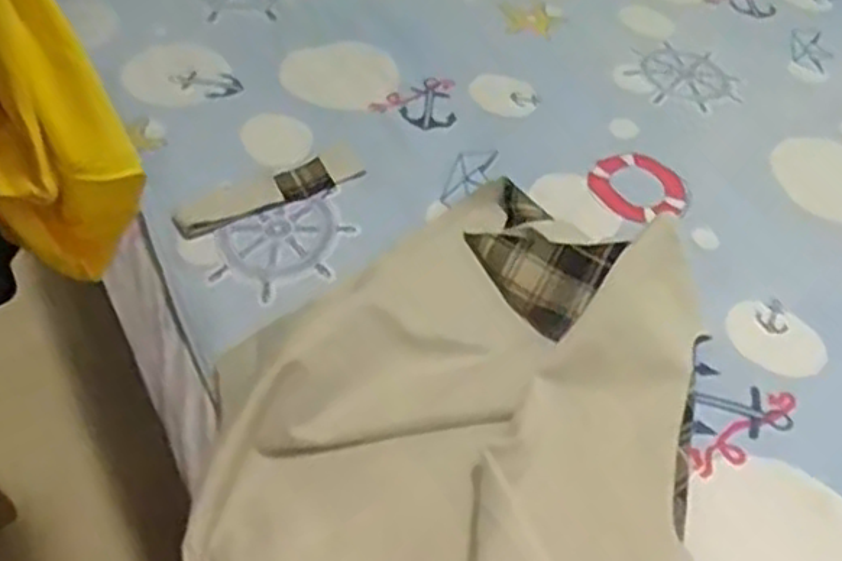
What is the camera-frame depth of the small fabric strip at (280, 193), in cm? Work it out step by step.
Edge pixels: (176, 227), (356, 160)
Physical span parallel to the image plane ≈ 18.9 cm
Span in pixels = √((356 - 176)² + (227 - 160)²) = 192 px
Focal length ≈ 900 px
Distance = focal length × physical span / span in pixels = 900 × 18.9 / 192 = 88.6 cm
